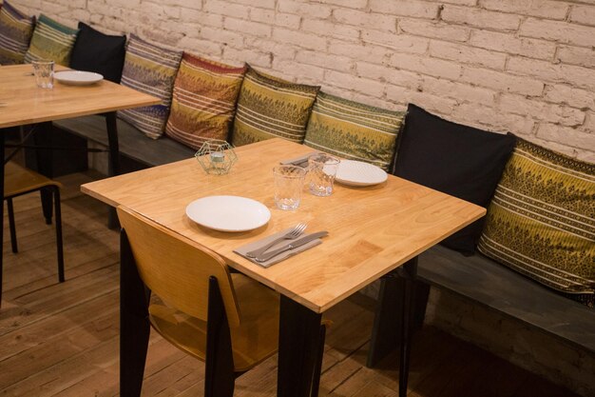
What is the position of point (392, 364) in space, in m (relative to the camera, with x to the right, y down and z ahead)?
(0.39, 0.69, 2.66)

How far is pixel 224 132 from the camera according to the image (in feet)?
11.3

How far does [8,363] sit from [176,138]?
1.56m

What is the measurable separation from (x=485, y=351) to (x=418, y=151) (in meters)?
0.93

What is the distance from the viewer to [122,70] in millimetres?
3957

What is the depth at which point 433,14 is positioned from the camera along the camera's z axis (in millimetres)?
2816

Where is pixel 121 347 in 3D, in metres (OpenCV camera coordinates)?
(-0.54, 0.45, 1.95)

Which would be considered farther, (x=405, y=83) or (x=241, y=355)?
(x=405, y=83)

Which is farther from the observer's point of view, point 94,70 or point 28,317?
point 94,70

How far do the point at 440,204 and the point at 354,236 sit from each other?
1.49 ft

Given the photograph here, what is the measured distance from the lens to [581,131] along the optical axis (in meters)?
2.52

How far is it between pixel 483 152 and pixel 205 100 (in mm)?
1546

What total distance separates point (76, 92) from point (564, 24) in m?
2.12

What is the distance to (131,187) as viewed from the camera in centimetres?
201

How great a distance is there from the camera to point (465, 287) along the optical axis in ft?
7.84

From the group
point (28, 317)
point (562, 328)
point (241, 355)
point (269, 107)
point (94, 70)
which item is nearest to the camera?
point (241, 355)

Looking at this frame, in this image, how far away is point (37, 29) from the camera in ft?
13.9

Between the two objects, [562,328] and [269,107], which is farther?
[269,107]

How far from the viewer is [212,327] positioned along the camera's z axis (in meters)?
1.62

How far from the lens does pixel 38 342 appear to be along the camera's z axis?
8.32 ft

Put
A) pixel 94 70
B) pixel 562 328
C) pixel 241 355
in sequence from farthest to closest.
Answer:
pixel 94 70
pixel 562 328
pixel 241 355

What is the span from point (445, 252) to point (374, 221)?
78 cm

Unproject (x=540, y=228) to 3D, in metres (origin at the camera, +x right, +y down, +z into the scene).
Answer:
(0.92, 0.12, 2.43)
